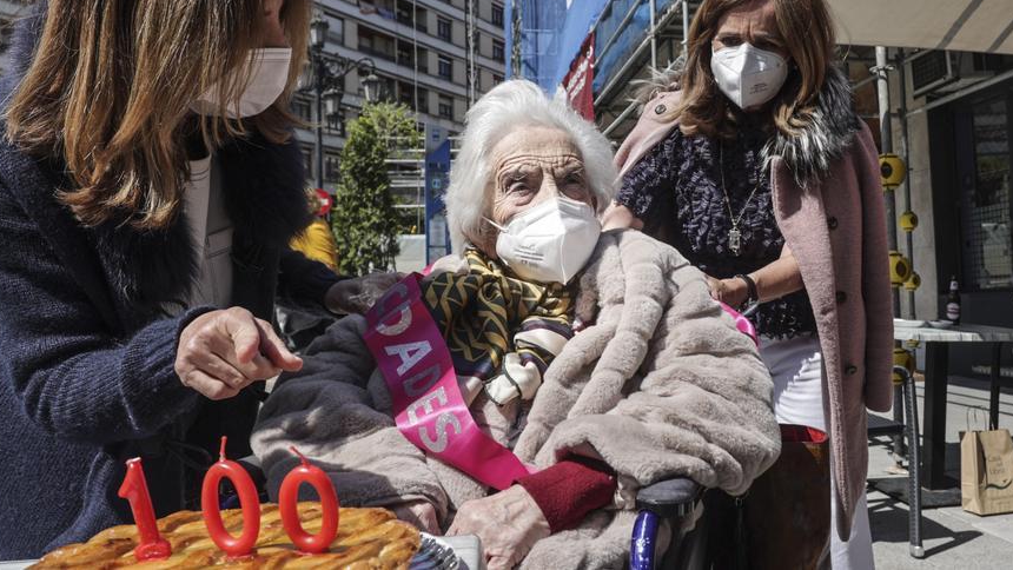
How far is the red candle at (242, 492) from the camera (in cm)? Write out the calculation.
Edges: (223, 437), (239, 558)
Actual span: about 13.8 cm
Apparent span = sqrt((239 - 223)^2 + (558 - 437)^2) = 122 px
Focal length: about 840 px
Depth = focal length * actual span / apparent span = 840 * 13.8 / 122 = 95.0 cm
